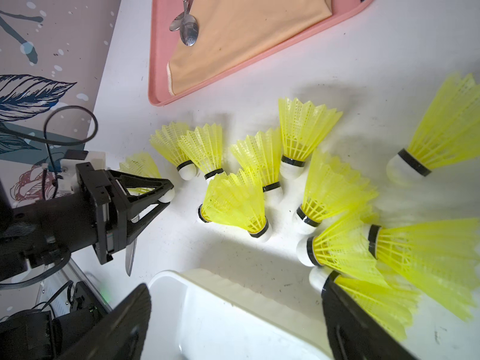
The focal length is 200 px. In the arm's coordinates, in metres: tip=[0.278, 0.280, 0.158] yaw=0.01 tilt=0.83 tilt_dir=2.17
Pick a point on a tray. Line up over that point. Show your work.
Tray: at (165, 39)
Spot straight below the gripper: (300, 257)
Offset right in the image ≈ -0.234 m
Offset up in the image ≈ 0.353 m
Image right, in the arm's axes = (cos(yaw), sin(yaw)) = (cos(0.01), sin(0.01)) = (1.000, 0.010)
Image up, in the arm's axes = (-sin(yaw), cos(yaw)) = (-0.010, 1.000)
Move = offset right × image right + offset up × image up = -0.234 × (1.000, 0.010) + 0.353 × (-0.010, 1.000) = (-0.238, 0.351) m
Goal = tip + move = (0.278, 0.280) + (-0.238, 0.351) = (0.040, 0.631) m
Length of the move = √((-0.238)² + 0.351²) = 0.424 m
Lined up to begin with (within 0.02 m)? 0.424 ≥ 0.02, so no
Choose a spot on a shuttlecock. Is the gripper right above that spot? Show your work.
Shuttlecock: at (471, 124)
Spot straight below the gripper: (300, 257)
Offset right in the image ≈ 0.129 m
Offset up in the image ≈ 0.097 m
Image right, in the arm's axes = (cos(yaw), sin(yaw)) = (cos(0.01), sin(0.01)) = (1.000, 0.010)
Image up, in the arm's axes = (-sin(yaw), cos(yaw)) = (-0.010, 1.000)
Move = offset right × image right + offset up × image up = 0.129 × (1.000, 0.010) + 0.097 × (-0.010, 1.000) = (0.128, 0.098) m
Goal = tip + move = (0.278, 0.280) + (0.128, 0.098) = (0.406, 0.378) m
Length of the move = √(0.128² + 0.098²) = 0.161 m
Lined up (within 0.02 m)? 0.161 ≥ 0.02, so no
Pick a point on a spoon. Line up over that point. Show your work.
Spoon: at (189, 25)
Spot straight below the gripper: (300, 257)
Offset right in the image ≈ -0.160 m
Offset up in the image ≈ 0.332 m
Image right, in the arm's axes = (cos(yaw), sin(yaw)) = (cos(0.01), sin(0.01)) = (1.000, 0.010)
Image up, in the arm's axes = (-sin(yaw), cos(yaw)) = (-0.010, 1.000)
Move = offset right × image right + offset up × image up = -0.160 × (1.000, 0.010) + 0.332 × (-0.010, 1.000) = (-0.163, 0.330) m
Goal = tip + move = (0.278, 0.280) + (-0.163, 0.330) = (0.115, 0.610) m
Length of the move = √((-0.163)² + 0.330²) = 0.368 m
Lined up to begin with (within 0.02 m)? 0.368 ≥ 0.02, so no
